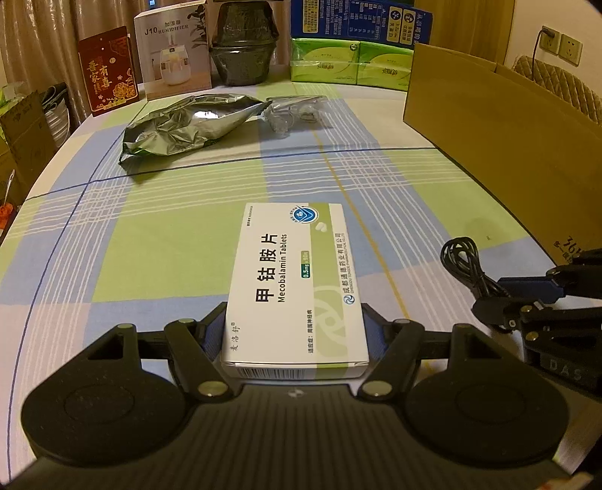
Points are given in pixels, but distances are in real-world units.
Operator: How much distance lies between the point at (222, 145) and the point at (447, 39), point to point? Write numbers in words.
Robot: thirty-one inches
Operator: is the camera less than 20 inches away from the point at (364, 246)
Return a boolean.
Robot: true
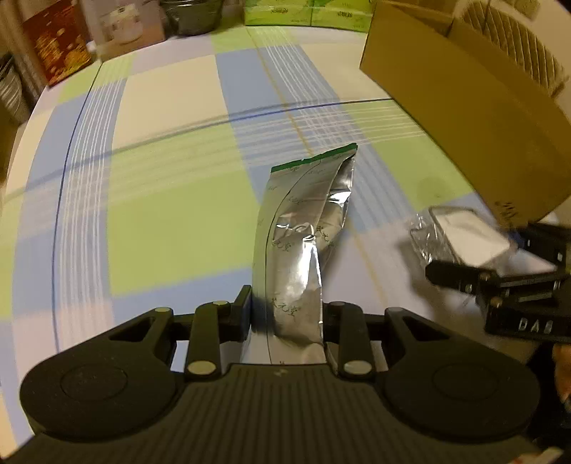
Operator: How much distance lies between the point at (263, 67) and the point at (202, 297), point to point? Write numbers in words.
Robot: thirteen inches
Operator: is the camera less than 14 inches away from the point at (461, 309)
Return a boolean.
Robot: true
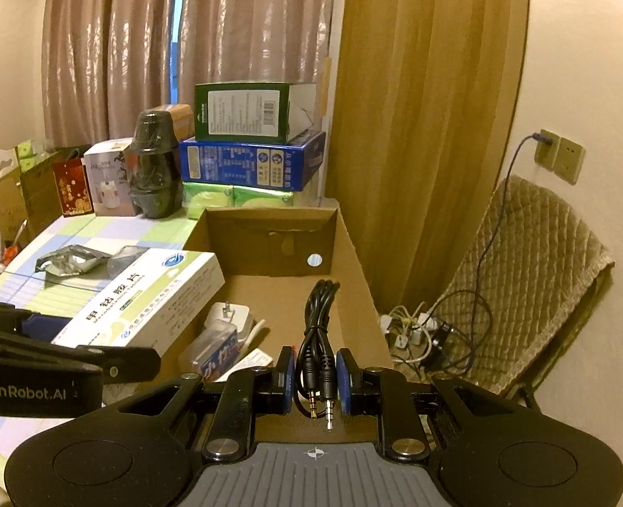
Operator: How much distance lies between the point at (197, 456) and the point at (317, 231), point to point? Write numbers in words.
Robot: eighteen inches
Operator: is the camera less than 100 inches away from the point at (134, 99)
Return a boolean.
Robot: true
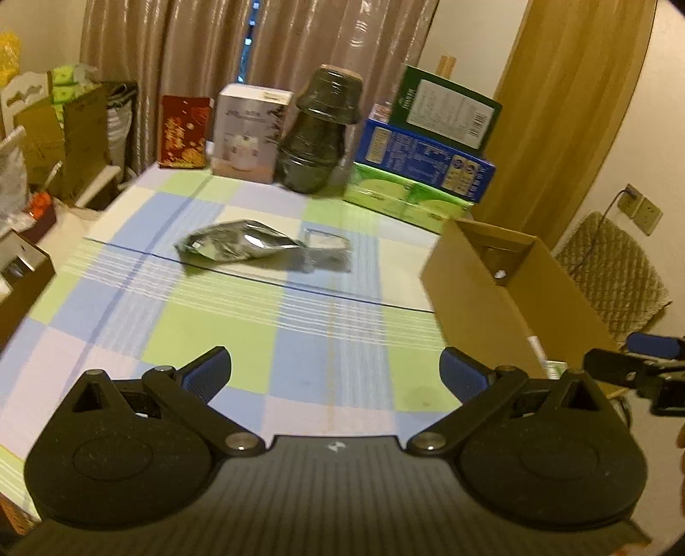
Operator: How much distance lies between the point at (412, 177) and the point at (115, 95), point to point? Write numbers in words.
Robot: fifty-four inches
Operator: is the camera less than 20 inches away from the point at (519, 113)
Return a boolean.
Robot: false
